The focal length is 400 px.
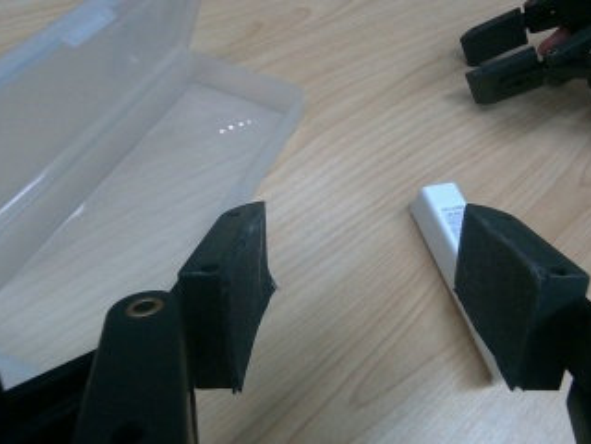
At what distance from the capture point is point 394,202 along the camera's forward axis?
205 mm

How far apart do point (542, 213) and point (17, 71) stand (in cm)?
23.2

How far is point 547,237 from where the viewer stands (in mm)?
199

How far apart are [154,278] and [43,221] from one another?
0.193 feet

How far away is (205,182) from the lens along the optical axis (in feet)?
0.667

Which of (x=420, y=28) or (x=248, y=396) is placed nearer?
(x=248, y=396)

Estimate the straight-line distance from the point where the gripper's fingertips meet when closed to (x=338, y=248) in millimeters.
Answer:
76

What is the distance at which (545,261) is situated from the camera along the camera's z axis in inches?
2.78

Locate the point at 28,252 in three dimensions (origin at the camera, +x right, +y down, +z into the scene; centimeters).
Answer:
(-11.2, 1.3, 17.7)

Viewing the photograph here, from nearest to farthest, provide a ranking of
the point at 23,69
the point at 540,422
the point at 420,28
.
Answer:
the point at 23,69, the point at 540,422, the point at 420,28

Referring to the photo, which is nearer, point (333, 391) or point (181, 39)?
point (333, 391)

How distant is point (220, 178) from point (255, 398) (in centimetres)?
10.6

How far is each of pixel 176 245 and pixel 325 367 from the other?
8.4 cm

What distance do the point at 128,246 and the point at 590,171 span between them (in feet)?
0.849

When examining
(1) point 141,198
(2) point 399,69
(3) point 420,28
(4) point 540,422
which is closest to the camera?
(4) point 540,422

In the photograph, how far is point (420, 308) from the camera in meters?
0.173

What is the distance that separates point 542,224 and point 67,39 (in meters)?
0.221

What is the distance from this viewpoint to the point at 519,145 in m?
0.236

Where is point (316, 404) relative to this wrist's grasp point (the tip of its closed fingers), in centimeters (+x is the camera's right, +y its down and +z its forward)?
(-1.0, 6.1, 3.8)

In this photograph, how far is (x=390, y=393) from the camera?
0.503ft

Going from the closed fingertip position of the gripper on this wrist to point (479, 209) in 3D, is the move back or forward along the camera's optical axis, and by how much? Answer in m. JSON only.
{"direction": "back", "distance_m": 0.018}

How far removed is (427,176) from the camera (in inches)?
8.51

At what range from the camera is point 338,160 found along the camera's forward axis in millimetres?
218

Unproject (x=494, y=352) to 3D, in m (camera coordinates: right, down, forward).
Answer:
(0.043, 0.028, 0.084)

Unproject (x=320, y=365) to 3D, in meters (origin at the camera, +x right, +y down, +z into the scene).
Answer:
(0.010, 0.057, 0.158)

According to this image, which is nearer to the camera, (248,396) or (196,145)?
(248,396)

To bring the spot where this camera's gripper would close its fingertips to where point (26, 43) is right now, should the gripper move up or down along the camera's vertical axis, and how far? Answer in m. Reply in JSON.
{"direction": "up", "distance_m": 0.057}
